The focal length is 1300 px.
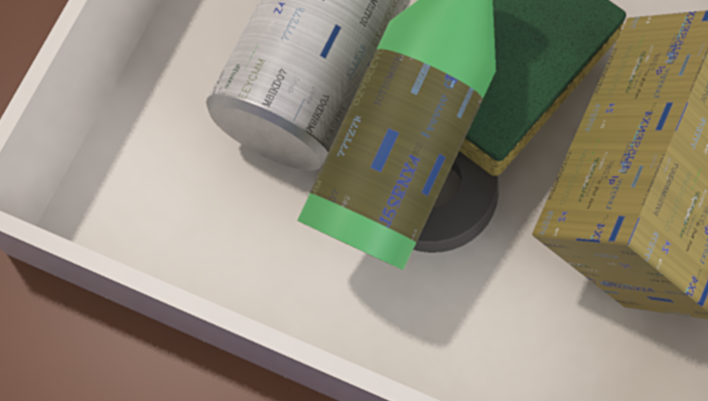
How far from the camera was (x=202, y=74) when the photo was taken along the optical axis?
2.474ft

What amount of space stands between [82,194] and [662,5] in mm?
342

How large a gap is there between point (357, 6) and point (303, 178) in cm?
10.3

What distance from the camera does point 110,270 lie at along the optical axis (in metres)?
0.641

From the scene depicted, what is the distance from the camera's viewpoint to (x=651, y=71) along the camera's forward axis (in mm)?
629

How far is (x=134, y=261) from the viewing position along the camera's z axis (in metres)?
0.719

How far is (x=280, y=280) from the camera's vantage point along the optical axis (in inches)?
27.69

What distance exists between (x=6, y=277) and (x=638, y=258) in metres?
0.352

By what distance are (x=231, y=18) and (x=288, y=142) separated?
12.0 centimetres

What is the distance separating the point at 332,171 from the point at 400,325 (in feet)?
0.341

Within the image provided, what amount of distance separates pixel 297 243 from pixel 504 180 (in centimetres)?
11.7

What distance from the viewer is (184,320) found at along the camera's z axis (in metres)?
0.660

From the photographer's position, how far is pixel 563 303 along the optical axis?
2.221 feet

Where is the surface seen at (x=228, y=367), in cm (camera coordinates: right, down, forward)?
(-6.7, 8.9, 69.4)

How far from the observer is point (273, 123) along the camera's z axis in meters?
0.661

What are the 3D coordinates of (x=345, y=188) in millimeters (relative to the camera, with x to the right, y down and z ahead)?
(-4, -6, 620)

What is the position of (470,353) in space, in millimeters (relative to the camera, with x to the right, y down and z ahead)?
(61, 79, 675)

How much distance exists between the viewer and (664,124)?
0.604 metres
